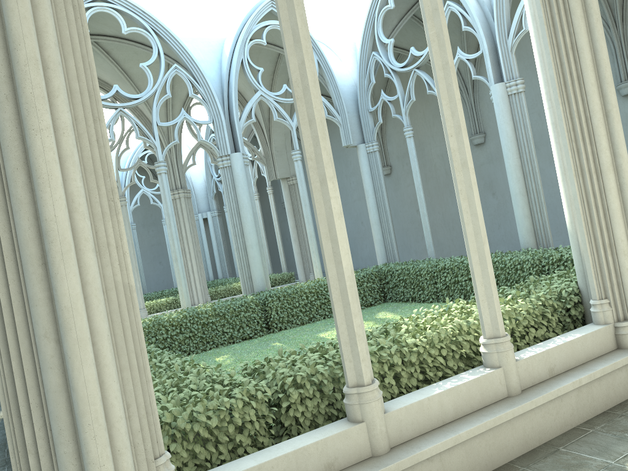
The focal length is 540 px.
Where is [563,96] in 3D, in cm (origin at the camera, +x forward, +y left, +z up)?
(489, -224, 125)

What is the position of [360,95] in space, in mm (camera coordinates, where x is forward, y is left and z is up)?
(14107, -1201, 3635)

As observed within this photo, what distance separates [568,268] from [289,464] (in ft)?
22.3

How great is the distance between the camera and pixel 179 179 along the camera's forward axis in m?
16.3

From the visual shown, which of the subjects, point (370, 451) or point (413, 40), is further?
point (413, 40)

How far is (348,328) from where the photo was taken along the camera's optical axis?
3536mm

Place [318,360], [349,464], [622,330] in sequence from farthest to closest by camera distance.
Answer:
[622,330] > [318,360] > [349,464]

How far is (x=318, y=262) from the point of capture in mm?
13179

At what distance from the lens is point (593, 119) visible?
15.9 feet

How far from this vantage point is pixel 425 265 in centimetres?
1158

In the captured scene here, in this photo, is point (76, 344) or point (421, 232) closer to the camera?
point (76, 344)

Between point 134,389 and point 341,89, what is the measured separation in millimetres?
12488

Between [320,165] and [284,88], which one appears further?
[284,88]

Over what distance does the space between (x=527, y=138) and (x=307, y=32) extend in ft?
24.9

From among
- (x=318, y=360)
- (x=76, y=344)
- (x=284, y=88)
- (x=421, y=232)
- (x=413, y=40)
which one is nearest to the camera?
(x=76, y=344)

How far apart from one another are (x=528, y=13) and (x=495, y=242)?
1198cm

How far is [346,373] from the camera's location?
11.6 ft

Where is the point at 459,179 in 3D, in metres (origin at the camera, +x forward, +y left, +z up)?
(4.19, -1.12, 0.43)

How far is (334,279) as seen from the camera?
355 cm

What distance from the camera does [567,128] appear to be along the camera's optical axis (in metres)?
4.89

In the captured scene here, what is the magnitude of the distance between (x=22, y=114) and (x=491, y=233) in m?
15.6

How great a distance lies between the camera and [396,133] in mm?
19655

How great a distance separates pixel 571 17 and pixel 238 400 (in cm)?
433
